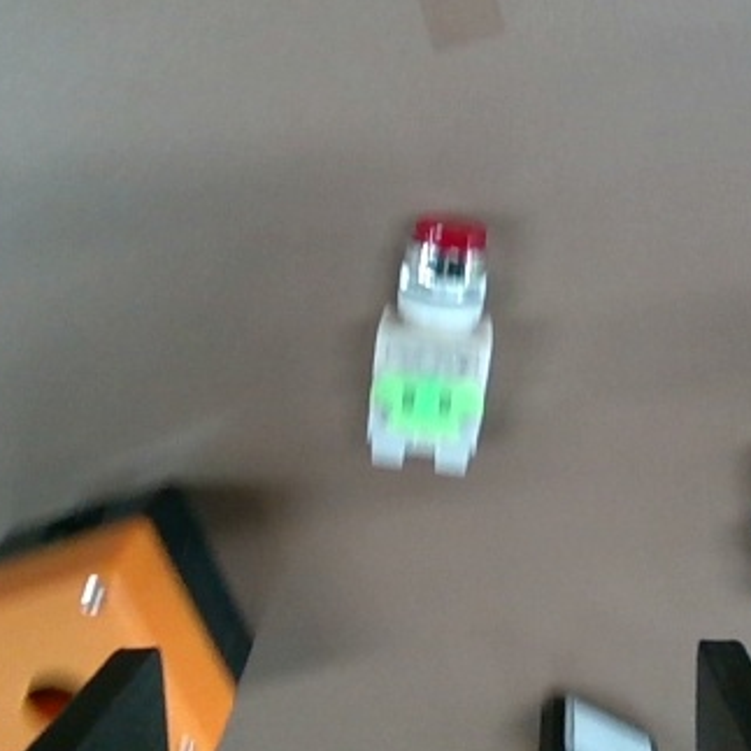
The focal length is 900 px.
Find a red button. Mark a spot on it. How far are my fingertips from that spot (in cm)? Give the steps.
Where the fingertips would meet: at (436, 664), depth ≈ 16.4 cm
Red button: at (438, 368), depth ≈ 28.8 cm
Forward = object depth - fingertip depth = 28.8 - 16.4 = 12.4 cm
Right of the fingertips ≈ -0.7 cm
Down from the fingertips ≈ -4.8 cm
Straight-line distance = sqrt(forward^2 + right^2 + down^2) = sqrt(12.4^2 + (-0.7)^2 + (-4.8)^2) = 13.3 cm
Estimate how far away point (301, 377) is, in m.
0.313
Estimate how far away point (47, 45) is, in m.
0.279
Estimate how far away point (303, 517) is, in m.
0.329
